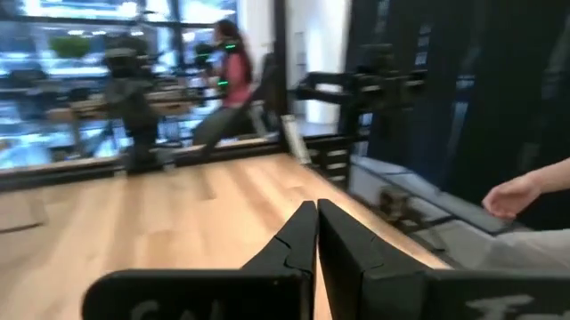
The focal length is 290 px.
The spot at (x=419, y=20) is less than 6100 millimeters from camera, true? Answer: Yes
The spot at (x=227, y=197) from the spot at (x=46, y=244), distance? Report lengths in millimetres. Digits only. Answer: 279
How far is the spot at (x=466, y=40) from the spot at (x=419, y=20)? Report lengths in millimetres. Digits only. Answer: 521
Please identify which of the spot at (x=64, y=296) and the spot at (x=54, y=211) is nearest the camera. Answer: spot at (x=64, y=296)
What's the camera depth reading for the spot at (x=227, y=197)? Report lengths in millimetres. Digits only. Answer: 558
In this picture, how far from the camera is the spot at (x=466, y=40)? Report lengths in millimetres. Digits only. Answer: 2147
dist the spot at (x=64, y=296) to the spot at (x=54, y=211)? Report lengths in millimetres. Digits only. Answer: 256
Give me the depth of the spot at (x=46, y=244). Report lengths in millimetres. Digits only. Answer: 414
